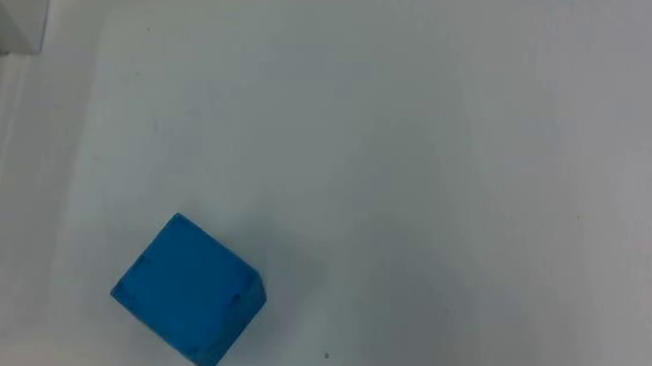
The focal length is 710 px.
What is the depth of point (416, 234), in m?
0.38
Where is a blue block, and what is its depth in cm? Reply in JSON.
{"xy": [196, 294], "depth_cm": 32.0}
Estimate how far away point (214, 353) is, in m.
0.34
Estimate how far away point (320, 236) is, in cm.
38.3
